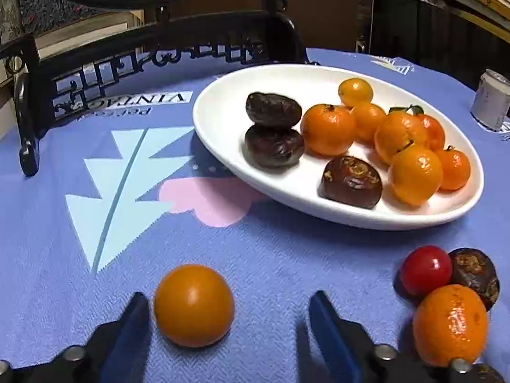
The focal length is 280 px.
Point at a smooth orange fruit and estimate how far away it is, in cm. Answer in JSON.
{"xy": [194, 304], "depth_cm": 10.8}
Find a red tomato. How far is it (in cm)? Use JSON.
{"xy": [425, 268], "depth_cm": 12.1}
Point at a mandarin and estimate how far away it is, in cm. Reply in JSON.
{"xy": [450, 331], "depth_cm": 8.9}
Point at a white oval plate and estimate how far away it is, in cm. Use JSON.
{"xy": [220, 107], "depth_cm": 23.7}
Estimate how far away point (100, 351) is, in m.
0.075
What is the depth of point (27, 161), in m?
0.219
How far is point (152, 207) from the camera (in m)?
0.188
